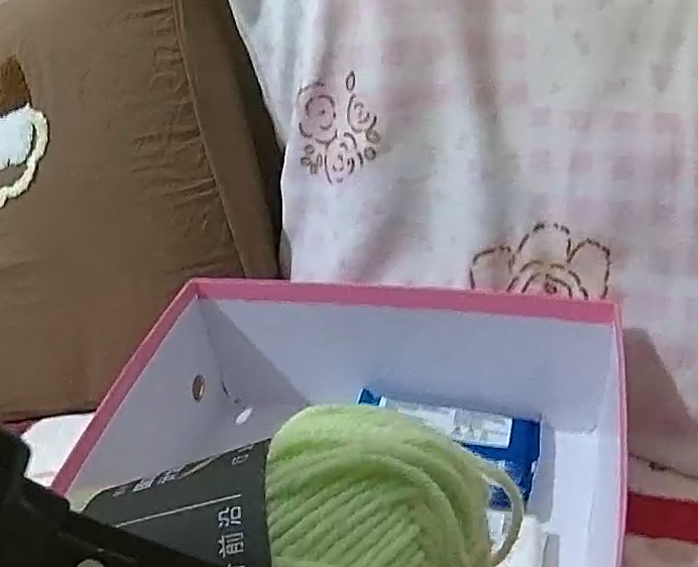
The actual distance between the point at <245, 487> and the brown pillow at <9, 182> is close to 49 centimeters.
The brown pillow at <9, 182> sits 53 centimeters from the camera.
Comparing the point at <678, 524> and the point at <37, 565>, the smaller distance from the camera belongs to the point at <37, 565>.
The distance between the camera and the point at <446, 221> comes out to 48 centimeters.
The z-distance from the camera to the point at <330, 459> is 12 centimeters.
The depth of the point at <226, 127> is 54 centimeters.
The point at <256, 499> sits 11 centimeters from the camera.
